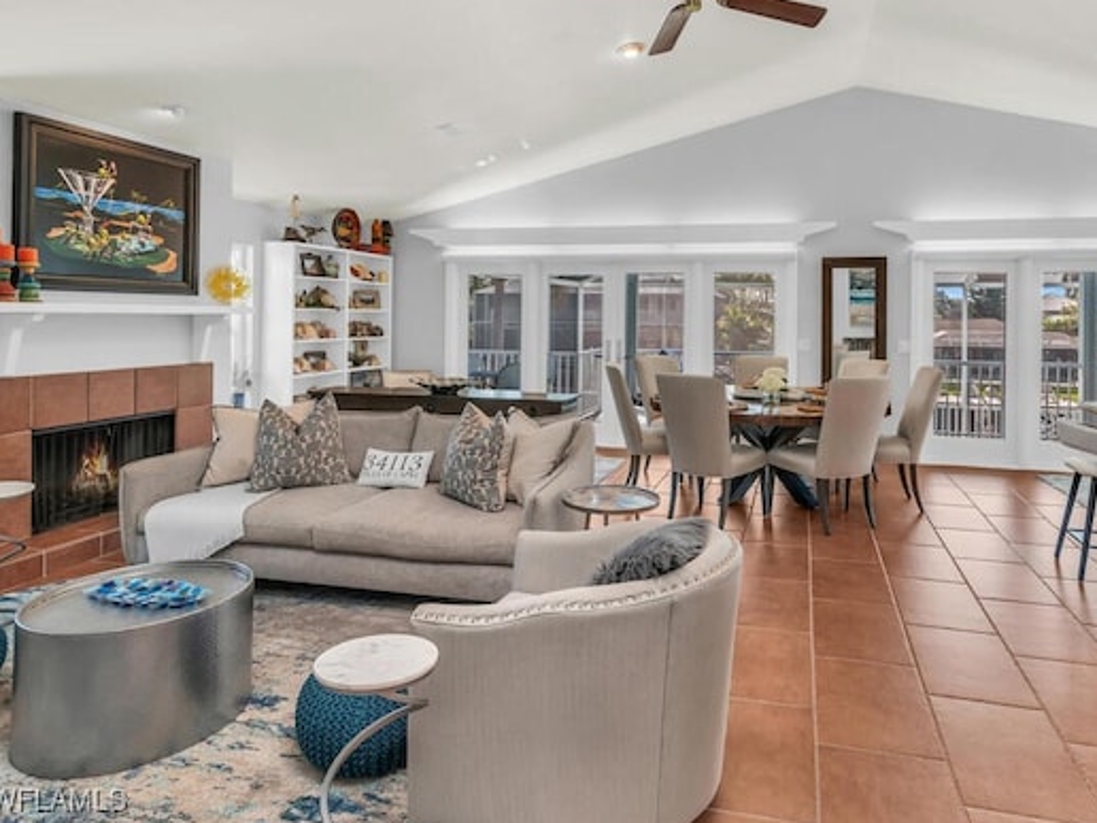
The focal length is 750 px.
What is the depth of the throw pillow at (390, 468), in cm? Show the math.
Edges: (360, 468), (429, 472)
Real size ≈ 34.7 cm
Size in pixels = √((429 − 360)² + (472 − 468)²) = 69 px
Depth = focal length × real size ÷ size in pixels = 750 × 34.7 ÷ 69 = 377.2 cm
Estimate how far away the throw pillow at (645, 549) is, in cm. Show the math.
Edges: (591, 584), (711, 524)
Real size ≈ 35.0 cm
Size in pixels = √((711 − 591)² + (584 − 524)²) = 134 px
Depth = focal length × real size ÷ size in pixels = 750 × 35.0 ÷ 134 = 195.9 cm
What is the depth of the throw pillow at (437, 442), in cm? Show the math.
Edges: (450, 414), (429, 483)
Real size ≈ 37.4 cm
Size in pixels = √((450 − 429)² + (483 − 414)²) = 72 px
Depth = focal length × real size ÷ size in pixels = 750 × 37.4 ÷ 72 = 389.6 cm
